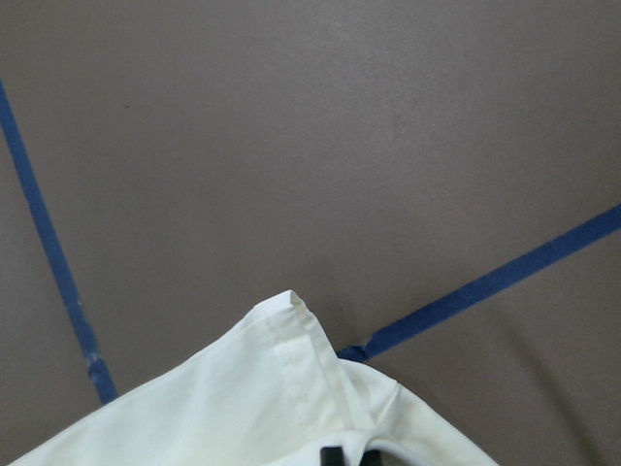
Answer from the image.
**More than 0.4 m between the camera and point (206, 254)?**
nope

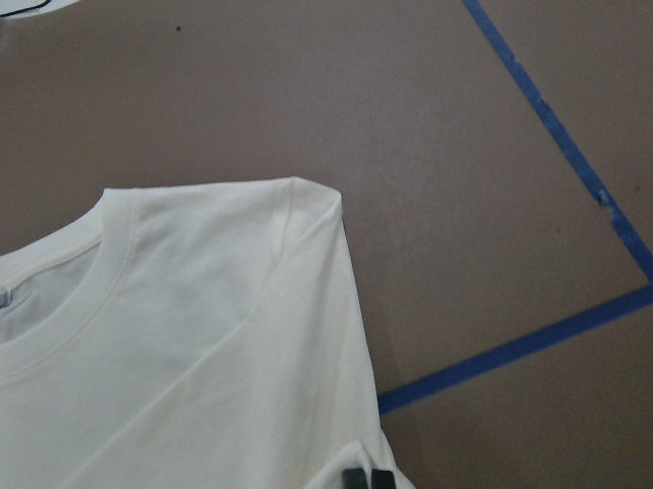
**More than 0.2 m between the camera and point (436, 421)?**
yep

